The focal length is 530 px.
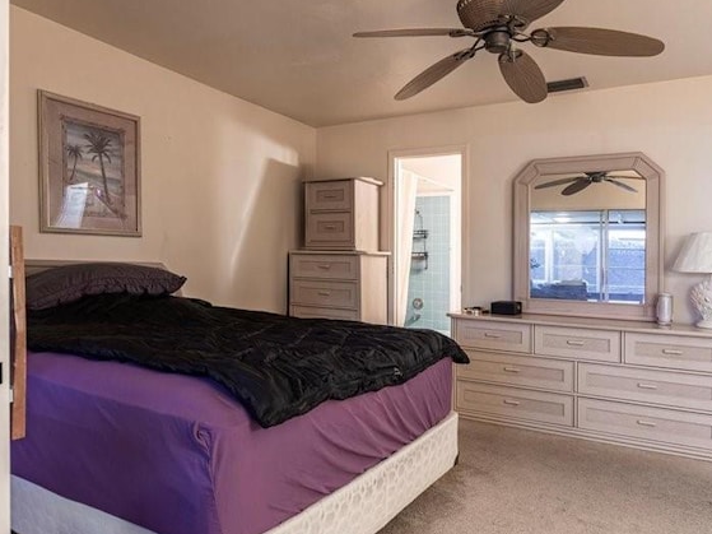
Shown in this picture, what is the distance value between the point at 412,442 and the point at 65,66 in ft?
8.95

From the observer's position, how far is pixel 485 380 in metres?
3.84

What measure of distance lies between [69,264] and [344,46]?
2.01 m

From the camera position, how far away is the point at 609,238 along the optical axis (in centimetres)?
383

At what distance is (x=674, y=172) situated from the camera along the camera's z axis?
145 inches

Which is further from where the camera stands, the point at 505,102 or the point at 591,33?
the point at 505,102

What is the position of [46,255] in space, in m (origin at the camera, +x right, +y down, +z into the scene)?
(-1.70, -0.06, 2.86)

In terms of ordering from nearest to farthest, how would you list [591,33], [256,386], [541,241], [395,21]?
1. [256,386]
2. [591,33]
3. [395,21]
4. [541,241]

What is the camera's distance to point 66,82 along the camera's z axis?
9.65 ft

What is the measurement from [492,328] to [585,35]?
2.19 metres

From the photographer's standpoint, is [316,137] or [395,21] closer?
[395,21]

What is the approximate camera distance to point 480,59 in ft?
10.9

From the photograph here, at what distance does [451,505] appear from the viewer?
2.46 meters

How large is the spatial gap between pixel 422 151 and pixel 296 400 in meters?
3.44

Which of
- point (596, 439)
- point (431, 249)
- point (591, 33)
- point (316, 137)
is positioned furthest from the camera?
point (431, 249)

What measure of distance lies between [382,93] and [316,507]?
316 cm

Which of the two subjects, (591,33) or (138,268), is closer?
(591,33)

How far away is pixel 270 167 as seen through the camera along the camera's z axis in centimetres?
456

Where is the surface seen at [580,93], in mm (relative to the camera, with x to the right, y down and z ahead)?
(1653, -1278, 3964)

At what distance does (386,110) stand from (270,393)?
348 cm

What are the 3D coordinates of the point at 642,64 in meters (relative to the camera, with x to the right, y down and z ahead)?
(1.81, -1.28, 3.40)

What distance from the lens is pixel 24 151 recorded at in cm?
275

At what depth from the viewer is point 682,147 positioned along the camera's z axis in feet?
12.0
